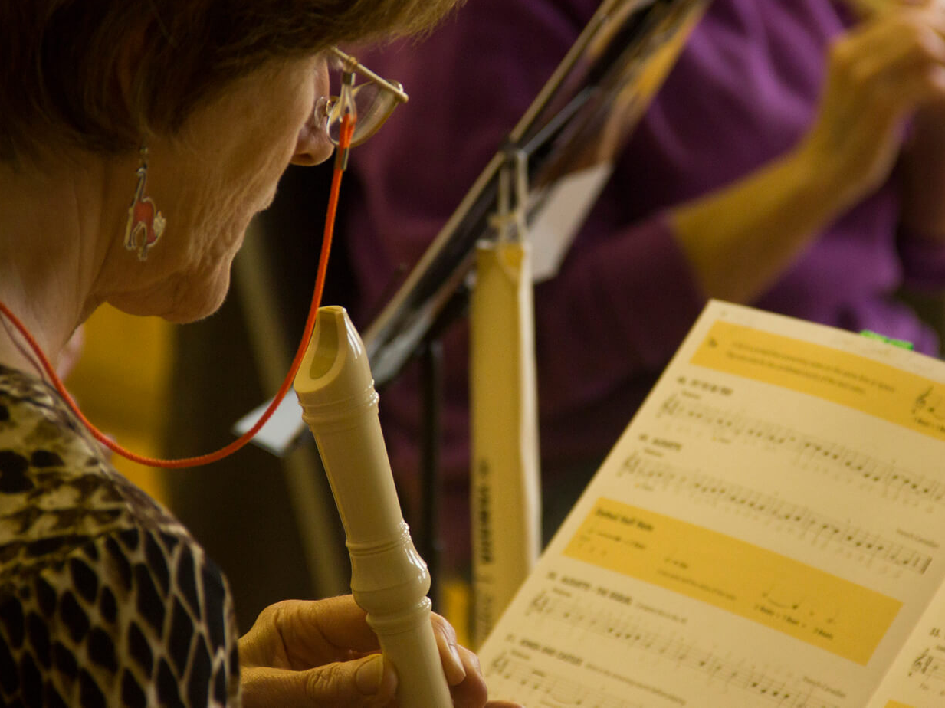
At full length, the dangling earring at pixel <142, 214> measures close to 4.5 cm.
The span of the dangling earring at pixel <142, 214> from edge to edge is 1.4 cm.
